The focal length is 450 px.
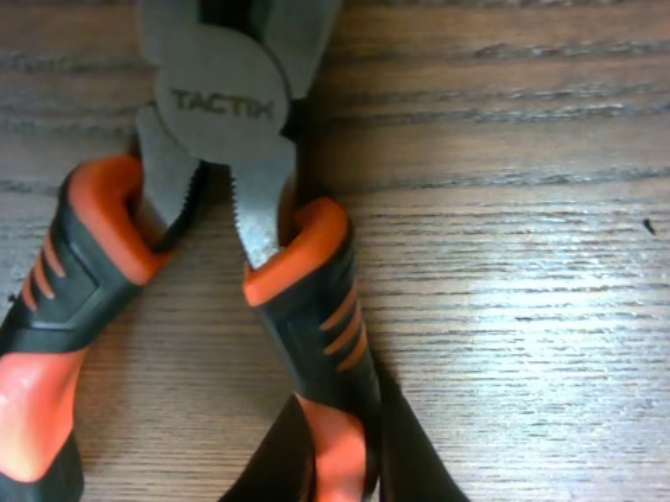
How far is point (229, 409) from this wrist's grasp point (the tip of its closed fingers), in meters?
0.03

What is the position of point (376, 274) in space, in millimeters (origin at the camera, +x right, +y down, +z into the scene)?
(7, 4, 81)

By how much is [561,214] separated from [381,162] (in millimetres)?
31

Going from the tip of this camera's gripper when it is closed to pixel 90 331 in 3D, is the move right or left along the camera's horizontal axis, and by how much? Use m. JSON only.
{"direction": "left", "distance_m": 0.043}

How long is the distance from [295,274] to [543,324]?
49 millimetres

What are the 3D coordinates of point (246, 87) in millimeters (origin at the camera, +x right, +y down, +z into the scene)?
(-12, -22, 61)

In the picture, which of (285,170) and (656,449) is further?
(656,449)

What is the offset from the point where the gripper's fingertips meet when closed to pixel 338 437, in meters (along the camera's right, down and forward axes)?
(-0.002, -0.002, -0.017)

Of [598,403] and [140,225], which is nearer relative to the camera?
[140,225]

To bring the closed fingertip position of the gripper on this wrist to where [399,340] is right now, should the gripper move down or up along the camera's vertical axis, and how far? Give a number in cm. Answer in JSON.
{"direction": "up", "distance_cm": 1.7}

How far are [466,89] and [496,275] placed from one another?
0.108ft

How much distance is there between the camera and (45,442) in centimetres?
8.3

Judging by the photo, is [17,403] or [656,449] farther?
[656,449]

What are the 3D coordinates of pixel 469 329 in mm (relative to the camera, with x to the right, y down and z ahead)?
(26, 15, 86)

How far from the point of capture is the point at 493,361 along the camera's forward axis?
0.09 metres

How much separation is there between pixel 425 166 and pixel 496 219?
1.6cm

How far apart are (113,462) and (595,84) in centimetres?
12.6

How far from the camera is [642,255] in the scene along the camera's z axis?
7.7 centimetres

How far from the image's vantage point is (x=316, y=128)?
0.07 meters

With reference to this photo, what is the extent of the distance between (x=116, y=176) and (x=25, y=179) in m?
0.02

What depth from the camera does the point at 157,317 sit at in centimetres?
8.8

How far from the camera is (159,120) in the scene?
6.5cm

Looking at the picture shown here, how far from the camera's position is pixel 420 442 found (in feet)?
0.23

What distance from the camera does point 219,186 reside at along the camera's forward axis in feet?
0.24

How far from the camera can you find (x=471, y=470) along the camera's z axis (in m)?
0.10
